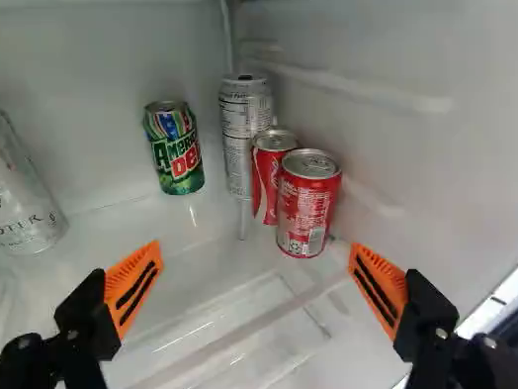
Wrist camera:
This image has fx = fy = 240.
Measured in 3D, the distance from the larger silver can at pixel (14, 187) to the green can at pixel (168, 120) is 162 millimetres.
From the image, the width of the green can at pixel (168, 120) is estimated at 61 millimetres.
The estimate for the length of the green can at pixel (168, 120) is 125 millimetres.
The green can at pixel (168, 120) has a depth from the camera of 277 millimetres.
